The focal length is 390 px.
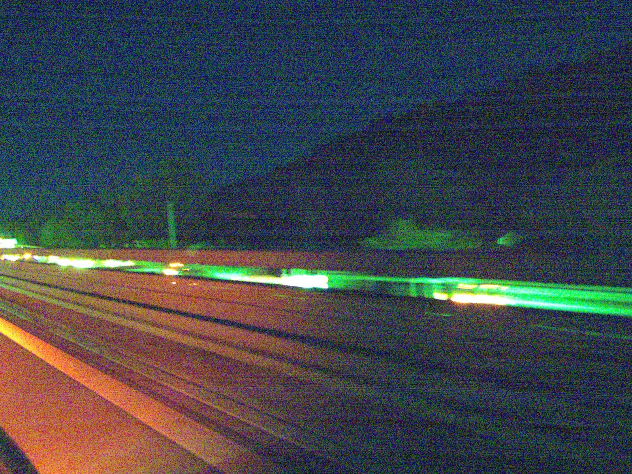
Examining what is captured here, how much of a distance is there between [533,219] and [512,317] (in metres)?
81.3

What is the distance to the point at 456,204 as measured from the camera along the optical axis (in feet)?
127

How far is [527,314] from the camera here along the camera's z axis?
212cm

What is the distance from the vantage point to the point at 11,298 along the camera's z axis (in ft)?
35.0

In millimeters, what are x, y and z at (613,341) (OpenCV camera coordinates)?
(1380, 471, 1868)

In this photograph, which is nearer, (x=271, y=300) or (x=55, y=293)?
(x=55, y=293)

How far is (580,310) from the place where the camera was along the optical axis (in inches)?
78.4

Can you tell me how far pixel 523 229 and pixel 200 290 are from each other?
6808cm

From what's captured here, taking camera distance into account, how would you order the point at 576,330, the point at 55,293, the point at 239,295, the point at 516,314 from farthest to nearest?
the point at 239,295 > the point at 55,293 > the point at 516,314 > the point at 576,330

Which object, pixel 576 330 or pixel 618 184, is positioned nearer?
pixel 576 330

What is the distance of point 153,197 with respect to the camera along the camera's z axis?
77172 millimetres

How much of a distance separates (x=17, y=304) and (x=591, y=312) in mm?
11945

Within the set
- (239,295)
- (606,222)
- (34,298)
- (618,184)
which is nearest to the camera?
(34,298)

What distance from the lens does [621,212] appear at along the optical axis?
1425 inches

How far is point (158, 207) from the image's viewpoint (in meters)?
76.3

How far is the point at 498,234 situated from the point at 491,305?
250ft

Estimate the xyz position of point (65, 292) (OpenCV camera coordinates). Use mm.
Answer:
(-6543, 1414, 10114)

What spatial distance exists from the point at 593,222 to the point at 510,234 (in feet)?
112

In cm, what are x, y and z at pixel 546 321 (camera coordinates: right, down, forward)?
(117, 41, 203)

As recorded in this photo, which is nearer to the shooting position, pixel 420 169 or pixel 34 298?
pixel 34 298

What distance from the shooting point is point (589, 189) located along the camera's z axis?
130 ft

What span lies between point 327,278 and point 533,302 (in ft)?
4.73

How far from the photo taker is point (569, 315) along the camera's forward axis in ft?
6.53
